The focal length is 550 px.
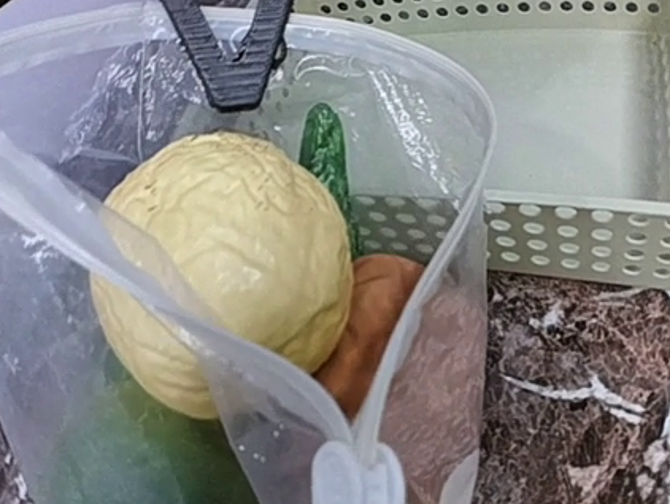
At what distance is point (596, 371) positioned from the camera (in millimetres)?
231

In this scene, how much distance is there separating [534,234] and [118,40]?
0.18 metres

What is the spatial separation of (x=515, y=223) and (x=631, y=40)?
0.20 meters

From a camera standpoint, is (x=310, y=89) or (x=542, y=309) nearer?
(x=310, y=89)

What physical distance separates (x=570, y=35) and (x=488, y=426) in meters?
0.26

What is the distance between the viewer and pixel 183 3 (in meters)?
0.15

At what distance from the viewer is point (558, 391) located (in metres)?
0.23

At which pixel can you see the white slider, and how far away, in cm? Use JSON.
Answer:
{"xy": [359, 490], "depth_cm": 7.9}

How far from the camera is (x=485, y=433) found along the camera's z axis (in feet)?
0.79

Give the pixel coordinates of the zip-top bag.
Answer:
(2, 312)

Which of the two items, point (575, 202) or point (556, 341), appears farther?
point (556, 341)

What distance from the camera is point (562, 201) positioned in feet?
0.63

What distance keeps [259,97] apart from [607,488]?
212 mm

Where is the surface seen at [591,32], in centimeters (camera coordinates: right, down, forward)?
(17.4, -15.1, 32.4)

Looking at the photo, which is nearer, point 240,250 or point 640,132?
point 240,250

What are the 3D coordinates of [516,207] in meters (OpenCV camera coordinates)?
(0.070, -0.018, 0.203)

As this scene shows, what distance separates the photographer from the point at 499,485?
0.737 feet

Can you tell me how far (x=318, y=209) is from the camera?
0.14m

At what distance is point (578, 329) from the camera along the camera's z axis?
0.802 feet

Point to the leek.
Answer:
(327, 153)

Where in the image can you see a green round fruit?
(145, 503)
